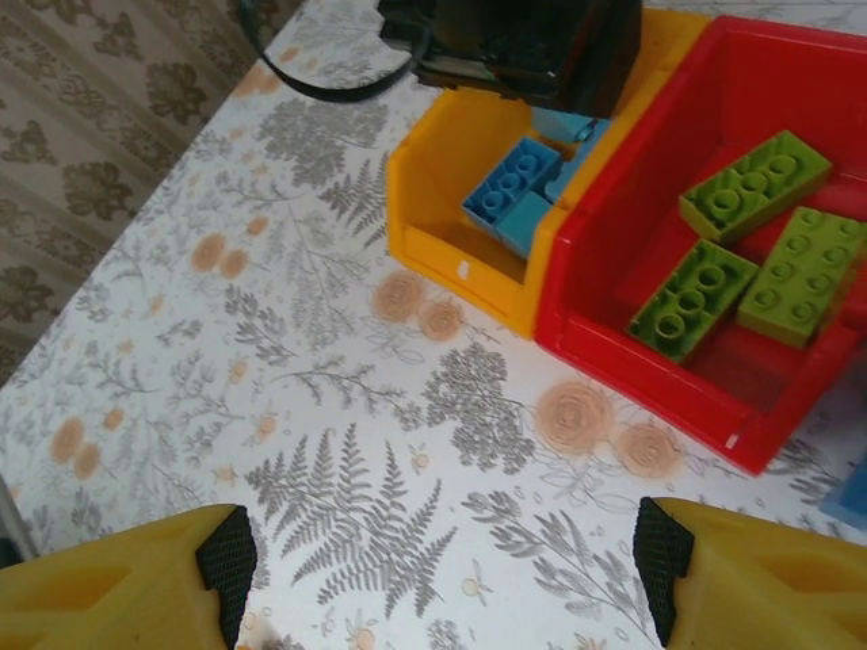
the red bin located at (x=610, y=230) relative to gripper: 3.3 inches to the right, 0.2 inches up, 7.2 inches forward.
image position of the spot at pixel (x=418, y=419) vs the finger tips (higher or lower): Higher.
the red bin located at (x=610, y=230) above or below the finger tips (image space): Above.
